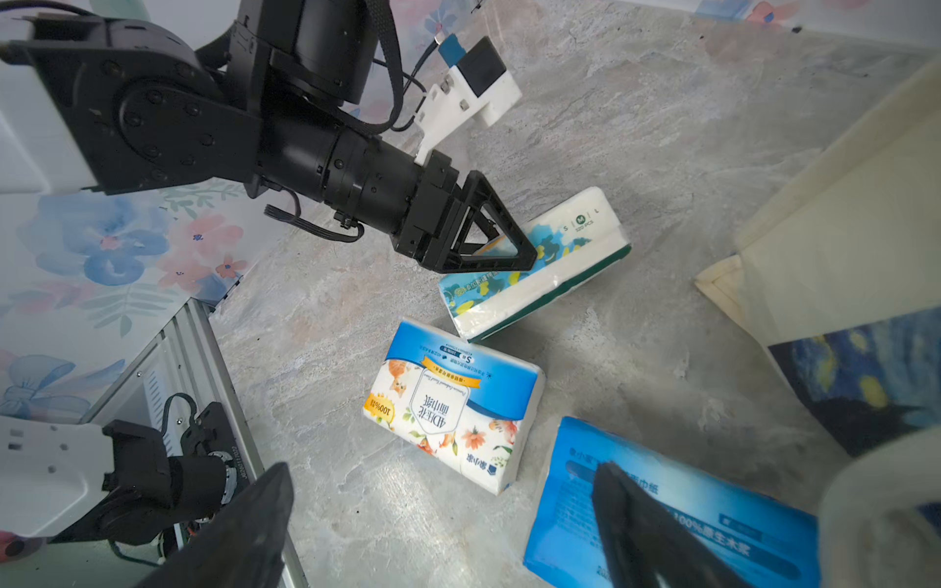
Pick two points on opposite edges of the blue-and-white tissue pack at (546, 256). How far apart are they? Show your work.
Physical size ≈ 14.5 cm
Edges: (449, 312), (617, 217)
Size in the image = √((617 − 449)² + (312 − 217)²) = 193 px
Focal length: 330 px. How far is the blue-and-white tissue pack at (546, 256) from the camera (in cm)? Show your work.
Depth = focal length × physical size ÷ size in the image = 330 × 14.5 ÷ 193 = 24.8 cm
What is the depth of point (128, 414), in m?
0.517
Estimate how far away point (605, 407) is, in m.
0.284
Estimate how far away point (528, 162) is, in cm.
40.6
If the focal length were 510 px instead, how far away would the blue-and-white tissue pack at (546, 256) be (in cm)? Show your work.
Depth = focal length × physical size ÷ size in the image = 510 × 14.5 ÷ 193 = 38.3 cm
